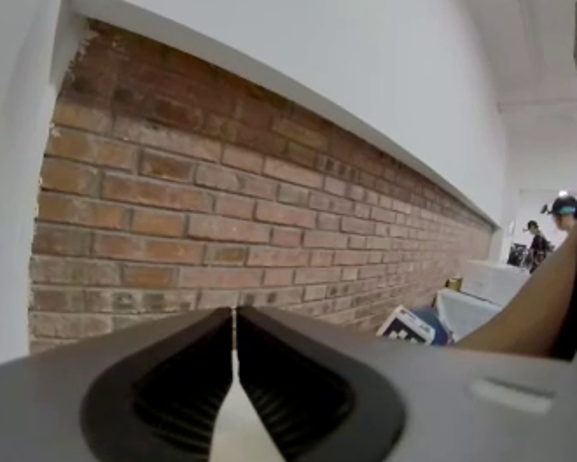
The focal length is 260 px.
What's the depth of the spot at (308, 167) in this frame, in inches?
~29.7 in
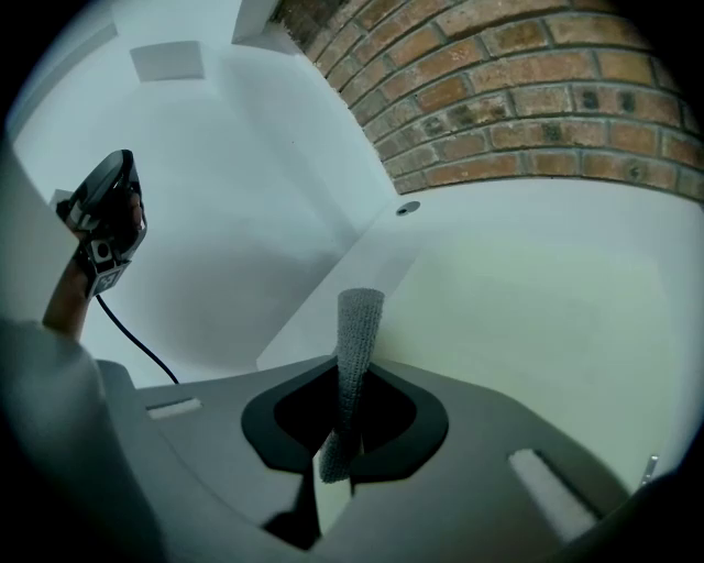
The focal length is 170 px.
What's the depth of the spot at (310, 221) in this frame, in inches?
~15.2 in
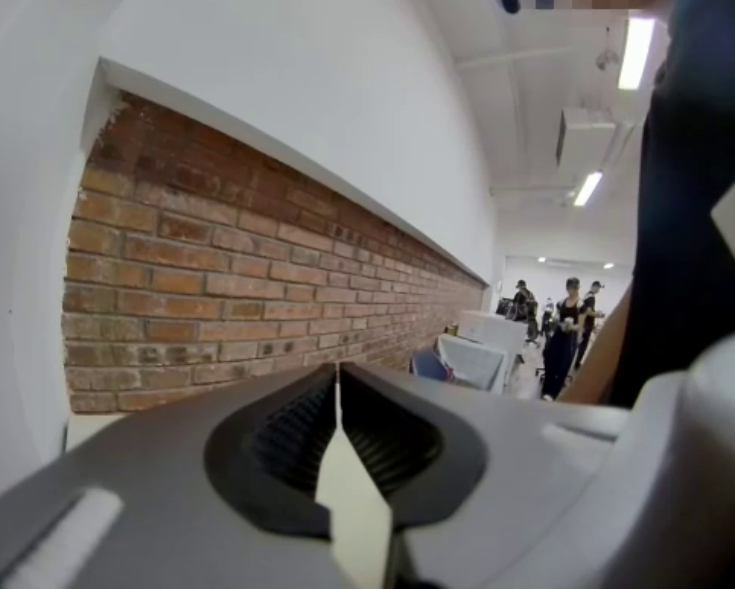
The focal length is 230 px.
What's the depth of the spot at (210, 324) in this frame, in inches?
~19.0 in
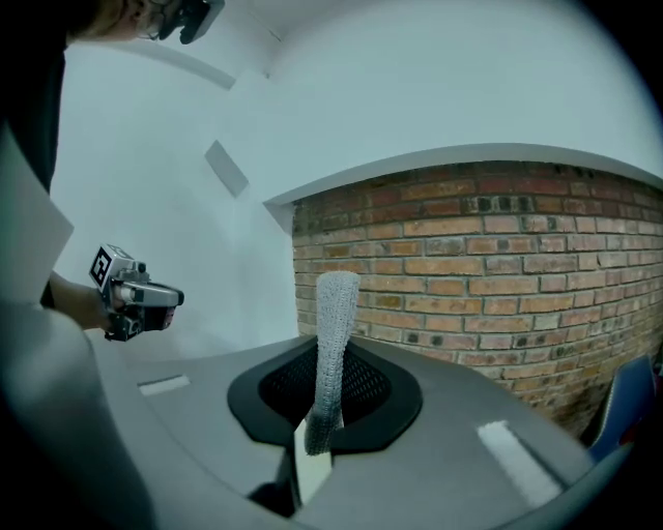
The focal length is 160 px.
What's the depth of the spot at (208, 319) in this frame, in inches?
~18.5 in
